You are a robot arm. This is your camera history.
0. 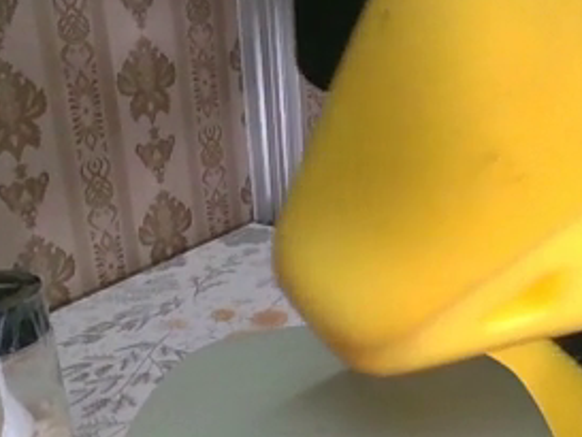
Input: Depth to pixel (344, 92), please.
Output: roughly 6.4cm
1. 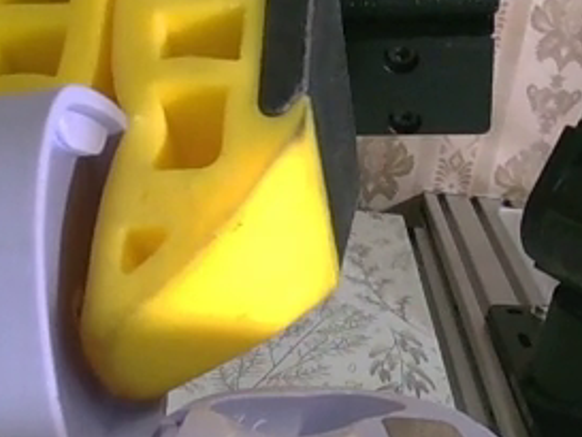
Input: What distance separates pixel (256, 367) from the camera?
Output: roughly 45.3cm
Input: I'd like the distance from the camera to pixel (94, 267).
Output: roughly 8.9cm
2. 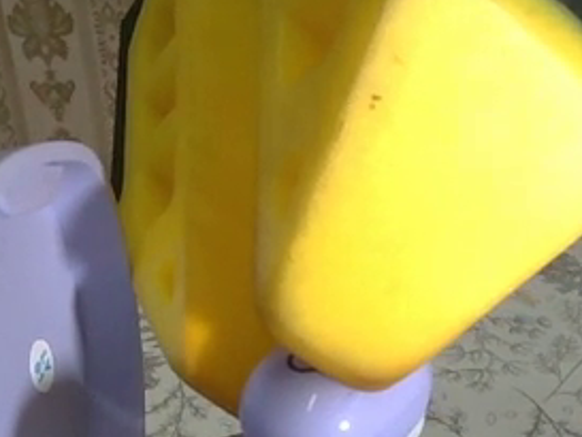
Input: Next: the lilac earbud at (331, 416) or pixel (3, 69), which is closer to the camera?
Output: the lilac earbud at (331, 416)
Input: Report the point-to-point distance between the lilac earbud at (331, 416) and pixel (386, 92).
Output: roughly 3.0cm
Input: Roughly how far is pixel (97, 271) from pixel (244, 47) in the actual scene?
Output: roughly 3.7cm
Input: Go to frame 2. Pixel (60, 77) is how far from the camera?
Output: roughly 83.1cm
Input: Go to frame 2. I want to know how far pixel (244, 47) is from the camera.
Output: roughly 10.7cm
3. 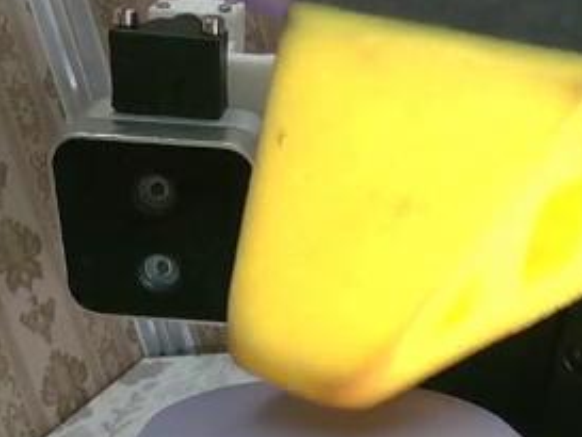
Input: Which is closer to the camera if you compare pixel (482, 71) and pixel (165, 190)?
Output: pixel (482, 71)
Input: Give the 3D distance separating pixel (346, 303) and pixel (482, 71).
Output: roughly 2.3cm
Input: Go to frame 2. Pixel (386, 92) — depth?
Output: roughly 6.7cm
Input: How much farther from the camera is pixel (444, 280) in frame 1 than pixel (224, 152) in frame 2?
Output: 48.7cm
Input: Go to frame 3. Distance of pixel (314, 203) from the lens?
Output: roughly 7.5cm
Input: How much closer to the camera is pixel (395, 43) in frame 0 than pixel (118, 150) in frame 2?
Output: 5.8cm
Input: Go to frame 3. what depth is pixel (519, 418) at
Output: roughly 15.2cm
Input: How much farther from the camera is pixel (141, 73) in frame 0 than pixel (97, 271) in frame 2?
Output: 65.2cm
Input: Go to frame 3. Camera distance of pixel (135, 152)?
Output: roughly 15.9cm
